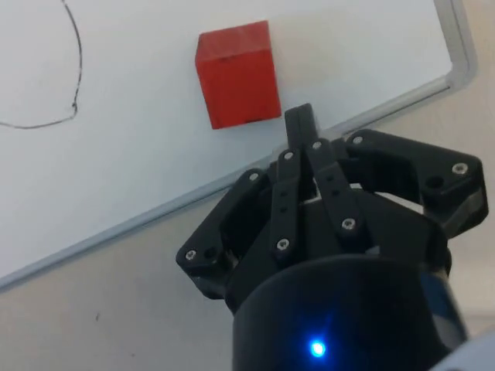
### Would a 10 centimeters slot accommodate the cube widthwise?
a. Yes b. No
a.

